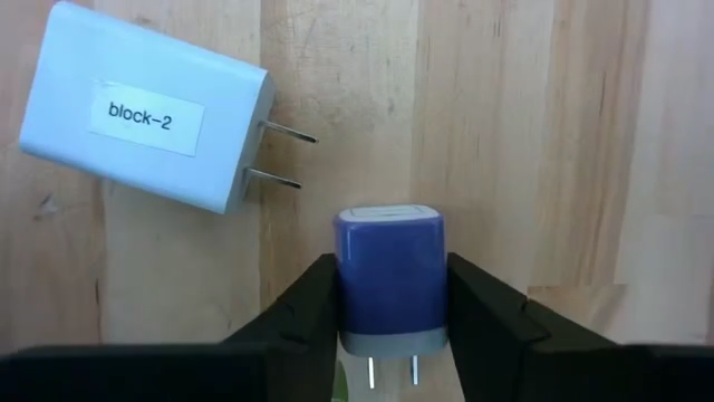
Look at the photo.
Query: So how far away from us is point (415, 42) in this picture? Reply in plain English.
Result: From where the picture was taken, point (415, 42) is about 0.104 meters away.
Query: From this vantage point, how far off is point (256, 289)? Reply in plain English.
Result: Relative to the camera, point (256, 289) sits at a depth of 0.107 meters.
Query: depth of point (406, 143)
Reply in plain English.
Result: Point (406, 143) has a depth from the camera of 0.107 meters.
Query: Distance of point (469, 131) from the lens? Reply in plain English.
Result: Point (469, 131) sits 0.110 meters from the camera.
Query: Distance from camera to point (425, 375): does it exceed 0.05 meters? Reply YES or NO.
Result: YES
